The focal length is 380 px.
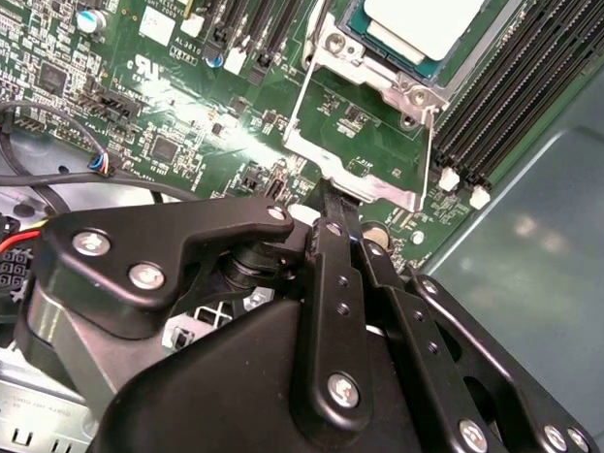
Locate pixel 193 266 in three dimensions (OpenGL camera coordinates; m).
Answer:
(-0.027, -0.010, -0.095)

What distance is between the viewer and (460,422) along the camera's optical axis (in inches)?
2.65

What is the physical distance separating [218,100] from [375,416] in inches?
6.27

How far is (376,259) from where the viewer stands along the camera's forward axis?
124 millimetres

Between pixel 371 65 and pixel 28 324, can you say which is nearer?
pixel 28 324

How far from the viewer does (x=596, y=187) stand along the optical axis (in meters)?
0.156

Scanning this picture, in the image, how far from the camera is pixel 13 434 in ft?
0.610

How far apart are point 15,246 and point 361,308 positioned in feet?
0.521

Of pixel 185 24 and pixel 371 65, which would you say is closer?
pixel 185 24

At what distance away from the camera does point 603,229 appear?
14.6cm

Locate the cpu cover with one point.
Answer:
(330, 165)

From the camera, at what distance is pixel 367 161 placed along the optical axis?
0.200 m

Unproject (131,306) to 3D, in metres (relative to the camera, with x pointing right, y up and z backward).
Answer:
(-0.028, -0.013, -0.064)

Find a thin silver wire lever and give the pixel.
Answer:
(350, 183)

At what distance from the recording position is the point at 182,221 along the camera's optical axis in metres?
0.088

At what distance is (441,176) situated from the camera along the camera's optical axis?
0.629ft

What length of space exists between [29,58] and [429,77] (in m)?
0.184

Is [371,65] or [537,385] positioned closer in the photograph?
[537,385]

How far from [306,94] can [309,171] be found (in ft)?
0.129
